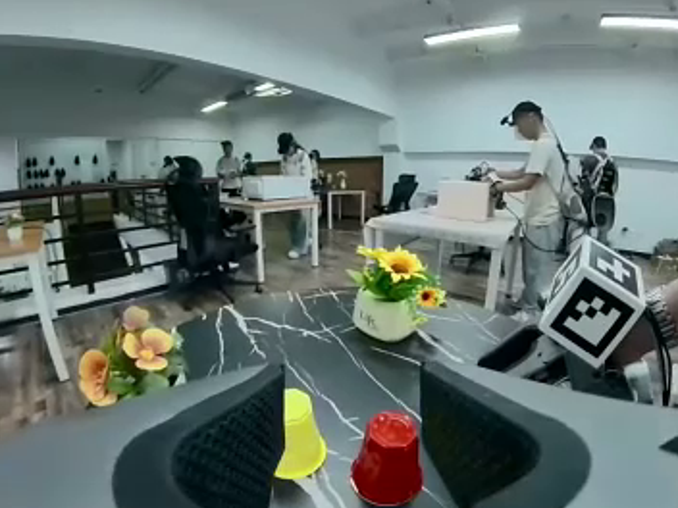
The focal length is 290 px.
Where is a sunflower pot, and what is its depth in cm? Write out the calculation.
Pixel: (382, 320)
Endpoints: (355, 311), (415, 325)
Apparent size = √((415 - 355)² + (325 - 311)²) = 62 px
Actual size ≈ 11.9 cm
Distance from the camera = focal length × actual size / apparent size = 290 × 11.9 / 62 = 55.7 cm
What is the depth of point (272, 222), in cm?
570.1
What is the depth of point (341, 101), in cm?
431.2
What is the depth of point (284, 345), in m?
0.509
